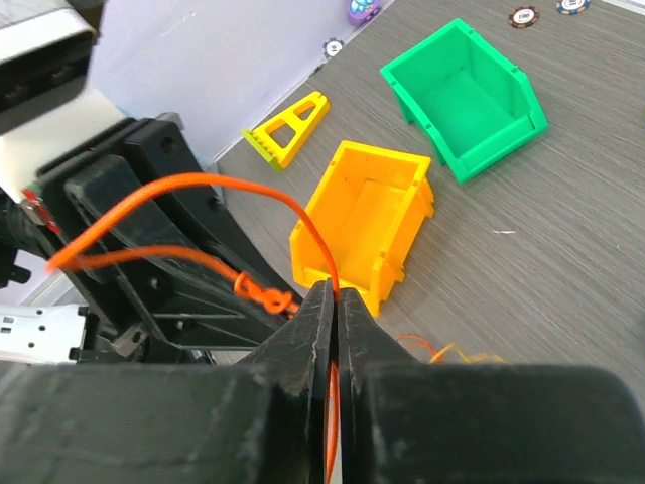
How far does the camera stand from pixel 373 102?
65.1 centimetres

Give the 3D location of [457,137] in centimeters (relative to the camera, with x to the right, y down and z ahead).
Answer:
(17.6, -13.6, 56.1)

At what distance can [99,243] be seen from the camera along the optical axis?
18.1cm

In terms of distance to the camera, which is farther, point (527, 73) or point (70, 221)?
point (527, 73)

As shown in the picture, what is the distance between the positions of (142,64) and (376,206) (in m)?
0.40

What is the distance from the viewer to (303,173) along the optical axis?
0.65 metres

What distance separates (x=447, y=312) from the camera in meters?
0.48

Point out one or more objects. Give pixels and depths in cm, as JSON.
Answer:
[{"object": "knot", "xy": [262, 294], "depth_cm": 19.4}]

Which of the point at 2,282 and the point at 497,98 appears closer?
the point at 2,282

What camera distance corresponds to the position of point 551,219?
1.541 feet

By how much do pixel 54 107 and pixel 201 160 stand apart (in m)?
0.60

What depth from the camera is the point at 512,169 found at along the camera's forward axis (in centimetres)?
51.2

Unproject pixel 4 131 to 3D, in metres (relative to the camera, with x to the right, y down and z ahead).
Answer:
(-0.119, -0.041, 0.168)

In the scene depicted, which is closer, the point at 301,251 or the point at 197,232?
the point at 197,232

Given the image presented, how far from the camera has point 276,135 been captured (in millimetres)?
703

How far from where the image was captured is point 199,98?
0.72m

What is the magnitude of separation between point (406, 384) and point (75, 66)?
0.596 feet

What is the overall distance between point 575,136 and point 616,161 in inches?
2.15
